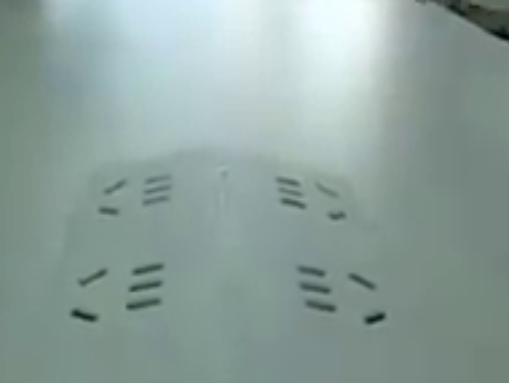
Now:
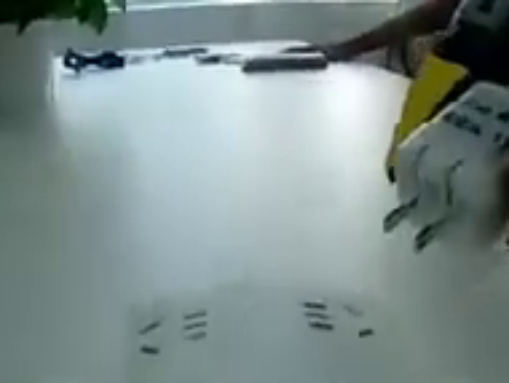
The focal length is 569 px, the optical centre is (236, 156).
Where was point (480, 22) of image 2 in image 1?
moved
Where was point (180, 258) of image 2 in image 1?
[153, 129]
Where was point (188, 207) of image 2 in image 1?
[167, 81]
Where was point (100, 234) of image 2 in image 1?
[73, 100]
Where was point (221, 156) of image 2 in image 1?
[205, 37]
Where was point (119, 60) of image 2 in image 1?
out of view
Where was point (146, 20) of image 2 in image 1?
out of view
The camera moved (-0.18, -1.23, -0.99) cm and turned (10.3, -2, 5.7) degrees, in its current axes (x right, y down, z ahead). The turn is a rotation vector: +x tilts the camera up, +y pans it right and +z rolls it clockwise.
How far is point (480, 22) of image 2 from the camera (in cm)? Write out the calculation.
Same point in image 1: it moved, so can't triangulate
Depth: about 19.4 cm
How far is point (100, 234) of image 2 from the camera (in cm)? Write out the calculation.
Same point in image 1: (73, 100)
Lens distortion: too large to triangulate
Depth: about 32.2 cm
